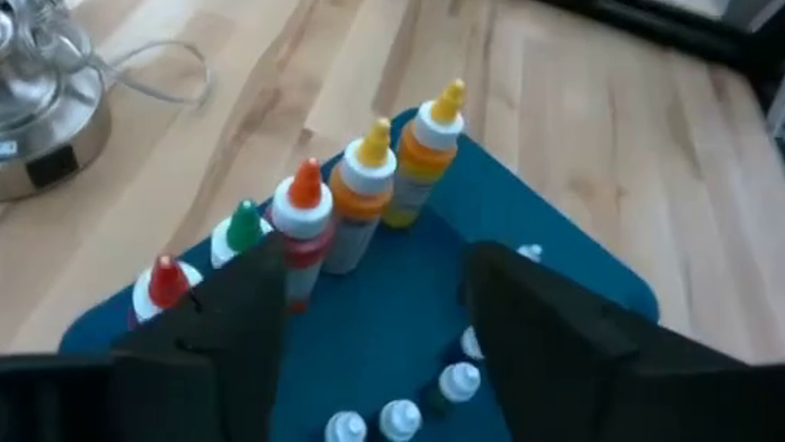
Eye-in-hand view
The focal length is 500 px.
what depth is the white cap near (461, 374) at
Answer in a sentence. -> The distance between the lens and the white cap near (461, 374) is 253 millimeters.
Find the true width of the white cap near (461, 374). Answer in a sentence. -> The span of the white cap near (461, 374) from edge to edge is 20 millimeters.
